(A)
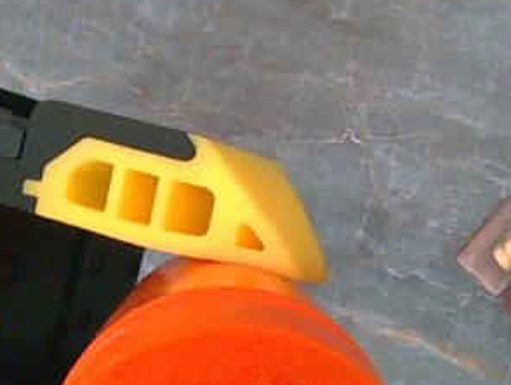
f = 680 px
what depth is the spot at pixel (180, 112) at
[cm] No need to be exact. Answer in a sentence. The spot at pixel (180, 112) has a depth from the camera of 43 cm.
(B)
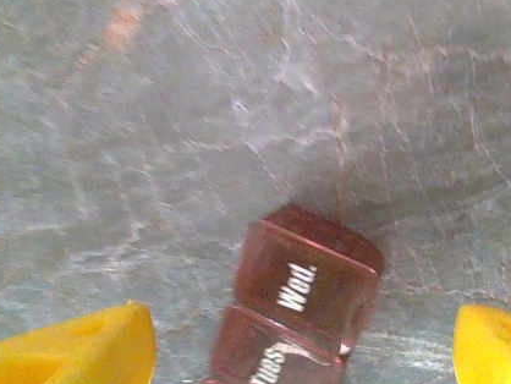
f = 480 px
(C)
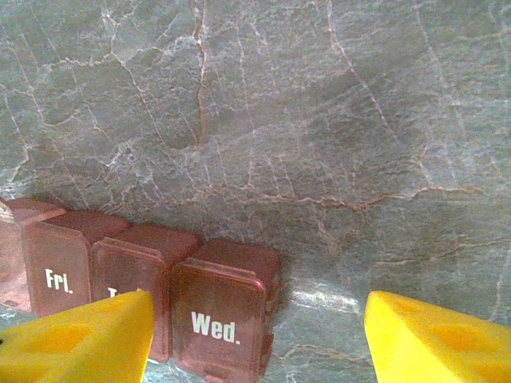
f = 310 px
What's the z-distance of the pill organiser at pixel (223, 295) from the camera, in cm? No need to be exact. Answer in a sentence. The depth of the pill organiser at pixel (223, 295) is 9 cm.
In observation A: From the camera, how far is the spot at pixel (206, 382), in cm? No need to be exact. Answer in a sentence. The image puts the spot at pixel (206, 382) at a depth of 7 cm.
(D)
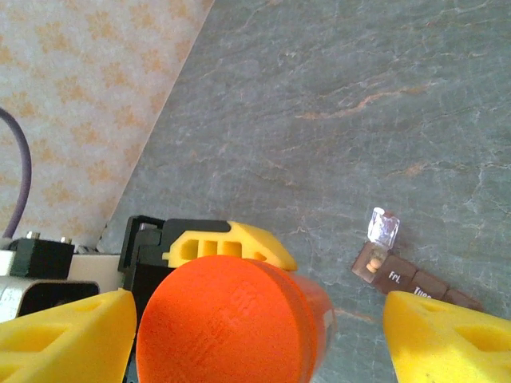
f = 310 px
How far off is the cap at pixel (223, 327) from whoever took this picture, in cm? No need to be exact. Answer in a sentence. The cap at pixel (223, 327) has a depth from the camera of 8 cm.
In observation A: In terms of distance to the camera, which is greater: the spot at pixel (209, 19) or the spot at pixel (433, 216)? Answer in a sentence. Out of the spot at pixel (209, 19) and the spot at pixel (433, 216), the one further from the camera is the spot at pixel (209, 19).
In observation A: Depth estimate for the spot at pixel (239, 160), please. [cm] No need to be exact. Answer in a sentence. The distance from the camera to the spot at pixel (239, 160) is 15 cm.
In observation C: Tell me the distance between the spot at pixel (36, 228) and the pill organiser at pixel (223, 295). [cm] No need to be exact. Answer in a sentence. The estimated distance from the pill organiser at pixel (223, 295) to the spot at pixel (36, 228) is 7 cm.
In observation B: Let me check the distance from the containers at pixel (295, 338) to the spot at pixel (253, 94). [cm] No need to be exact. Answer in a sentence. A string stretched from the containers at pixel (295, 338) to the spot at pixel (253, 94) would measure 7 cm.
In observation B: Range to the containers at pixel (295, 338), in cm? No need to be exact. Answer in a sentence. The scene depth at the containers at pixel (295, 338) is 14 cm.
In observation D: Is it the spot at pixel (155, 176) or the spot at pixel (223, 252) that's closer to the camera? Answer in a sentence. Between the spot at pixel (155, 176) and the spot at pixel (223, 252), the one closer to the camera is the spot at pixel (223, 252).
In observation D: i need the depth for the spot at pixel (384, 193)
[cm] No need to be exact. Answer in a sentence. The camera's distance to the spot at pixel (384, 193) comes out to 35 cm.
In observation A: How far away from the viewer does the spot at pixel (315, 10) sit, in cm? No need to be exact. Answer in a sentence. The range from the camera to the spot at pixel (315, 10) is 38 cm.
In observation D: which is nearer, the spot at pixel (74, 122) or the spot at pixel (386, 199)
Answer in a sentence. Weighing the spot at pixel (74, 122) against the spot at pixel (386, 199) for camera distance, the nearer is the spot at pixel (386, 199).
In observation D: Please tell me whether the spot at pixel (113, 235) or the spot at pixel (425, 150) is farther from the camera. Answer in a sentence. Between the spot at pixel (113, 235) and the spot at pixel (425, 150), the one lying at greater depth is the spot at pixel (113, 235).
